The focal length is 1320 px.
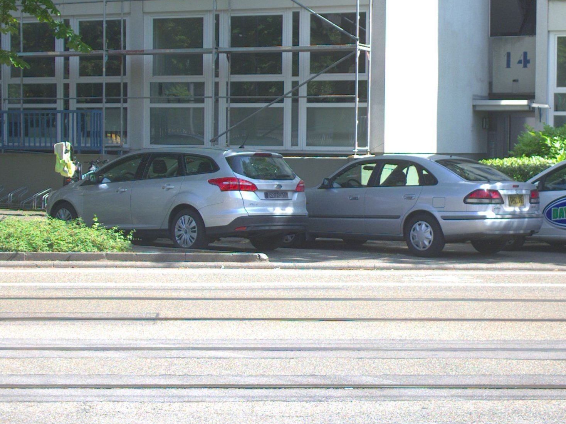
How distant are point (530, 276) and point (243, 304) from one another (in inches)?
211

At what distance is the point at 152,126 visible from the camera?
93.3 ft

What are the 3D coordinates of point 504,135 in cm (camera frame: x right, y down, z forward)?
(560, -192, 3331)

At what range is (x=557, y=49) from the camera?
104ft

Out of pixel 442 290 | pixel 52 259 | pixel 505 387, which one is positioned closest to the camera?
pixel 505 387

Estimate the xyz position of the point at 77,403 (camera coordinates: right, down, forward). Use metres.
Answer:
(-1.23, 1.14, 7.89)

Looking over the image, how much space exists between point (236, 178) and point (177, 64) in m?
11.8

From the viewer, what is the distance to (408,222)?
1848 centimetres

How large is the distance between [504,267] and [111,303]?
6804 mm

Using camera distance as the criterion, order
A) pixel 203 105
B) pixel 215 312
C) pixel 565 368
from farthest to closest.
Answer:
pixel 203 105 → pixel 215 312 → pixel 565 368

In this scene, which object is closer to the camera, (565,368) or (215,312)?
(565,368)

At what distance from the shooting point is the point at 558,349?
10.1 meters

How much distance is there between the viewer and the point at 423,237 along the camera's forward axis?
60.0ft

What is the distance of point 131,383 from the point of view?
334 inches

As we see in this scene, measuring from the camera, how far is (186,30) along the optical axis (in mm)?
29559

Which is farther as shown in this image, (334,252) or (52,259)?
(334,252)

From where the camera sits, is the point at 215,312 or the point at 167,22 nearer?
the point at 215,312

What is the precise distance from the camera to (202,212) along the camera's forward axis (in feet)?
59.8

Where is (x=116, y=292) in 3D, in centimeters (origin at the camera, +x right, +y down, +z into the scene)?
(-173, 84, 1378)

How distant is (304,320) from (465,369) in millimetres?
2644

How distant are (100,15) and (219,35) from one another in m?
2.92

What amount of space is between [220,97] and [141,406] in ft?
66.5

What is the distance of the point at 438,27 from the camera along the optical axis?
28.5m
